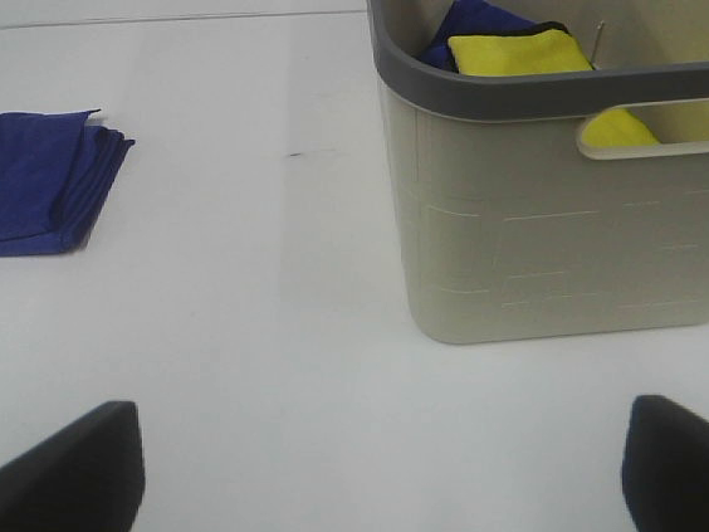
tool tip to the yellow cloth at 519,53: 43.9cm.
